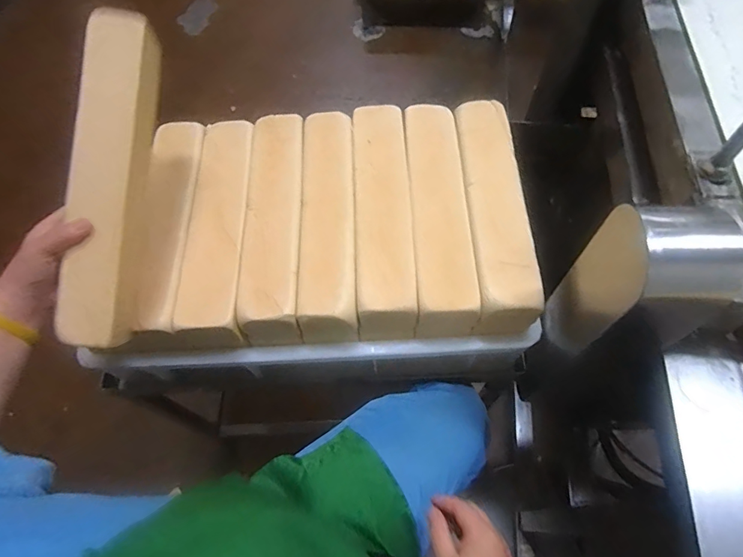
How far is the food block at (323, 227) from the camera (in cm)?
65.5
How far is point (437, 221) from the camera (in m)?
0.61
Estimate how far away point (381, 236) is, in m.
0.61
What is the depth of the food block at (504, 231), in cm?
64.5
